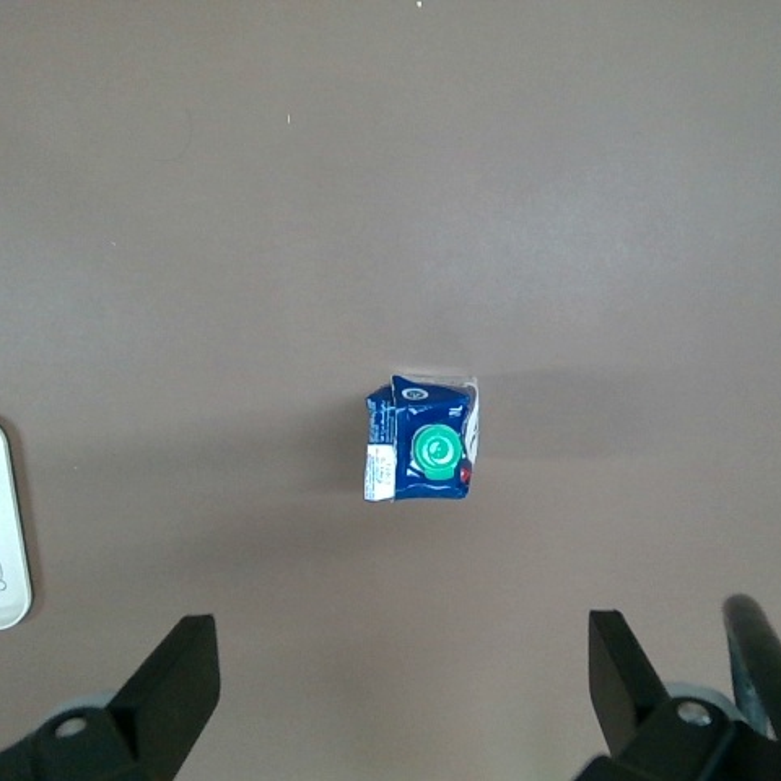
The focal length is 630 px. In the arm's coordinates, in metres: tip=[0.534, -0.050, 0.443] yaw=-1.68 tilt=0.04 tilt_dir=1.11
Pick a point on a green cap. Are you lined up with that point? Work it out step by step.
Green cap: pixel (435, 443)
Going straight down, the gripper lands at: (439, 447)
Gap right in the image ≈ -0.003 m
Gap up in the image ≈ 0.003 m
Image right, in the arm's axes = (cos(yaw), sin(yaw)) = (cos(-1.68), sin(-1.68)) = (-0.109, -0.994)
Image up, in the arm's axes = (-sin(yaw), cos(yaw)) = (0.994, -0.109)
Move = gap right × image right + gap up × image up = -0.003 × (-0.109, -0.994) + 0.003 × (0.994, -0.109) = (0.003, 0.003) m
New position = tip + move = (0.534, -0.050) + (0.003, 0.003) = (0.537, -0.047) m
Distance to move = √(0.003² + 0.003²) = 0.004 m
Lined up (within 0.02 m)? 0.004 < 0.02, so yes
